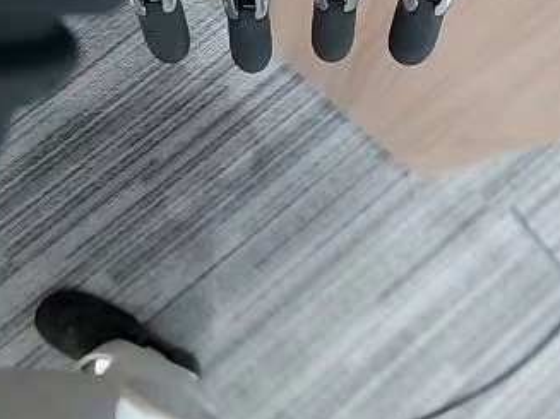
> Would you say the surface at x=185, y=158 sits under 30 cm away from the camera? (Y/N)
N
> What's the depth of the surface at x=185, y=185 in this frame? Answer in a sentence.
The camera is separated from the surface at x=185, y=185 by 62 cm.
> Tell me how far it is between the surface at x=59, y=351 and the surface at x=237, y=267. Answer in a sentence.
Measured point to point, the surface at x=59, y=351 and the surface at x=237, y=267 are 22 cm apart.
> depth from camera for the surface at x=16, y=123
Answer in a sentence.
Measured from the camera, the surface at x=16, y=123 is 59 cm away.
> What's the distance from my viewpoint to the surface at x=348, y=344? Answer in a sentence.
The surface at x=348, y=344 has a depth from the camera of 65 cm.
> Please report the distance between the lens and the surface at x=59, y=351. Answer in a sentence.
The photo places the surface at x=59, y=351 at a depth of 58 cm.
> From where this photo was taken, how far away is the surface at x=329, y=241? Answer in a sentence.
Seen from the camera, the surface at x=329, y=241 lies at a depth of 64 cm.
